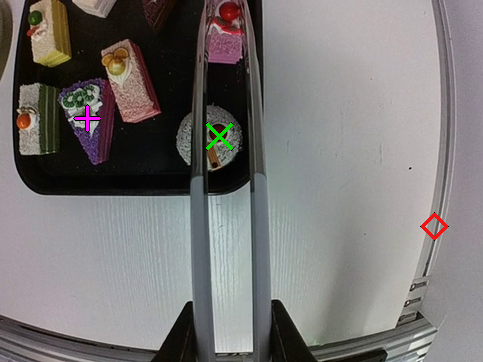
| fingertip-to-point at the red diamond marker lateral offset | 27.6 centimetres to the right. |
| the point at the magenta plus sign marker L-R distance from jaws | 11.5 centimetres to the left. |
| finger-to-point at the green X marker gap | 12.7 centimetres. |
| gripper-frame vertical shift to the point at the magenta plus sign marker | 5.4 centimetres up. |
